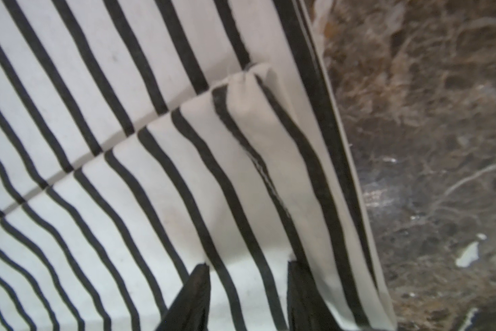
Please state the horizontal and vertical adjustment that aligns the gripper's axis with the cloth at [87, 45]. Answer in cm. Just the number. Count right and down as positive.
(-6.0, -8.1)
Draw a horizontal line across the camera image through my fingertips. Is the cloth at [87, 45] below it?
no
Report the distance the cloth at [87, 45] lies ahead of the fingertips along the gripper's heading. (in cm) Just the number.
2.7
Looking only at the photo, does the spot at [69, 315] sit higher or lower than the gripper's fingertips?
lower
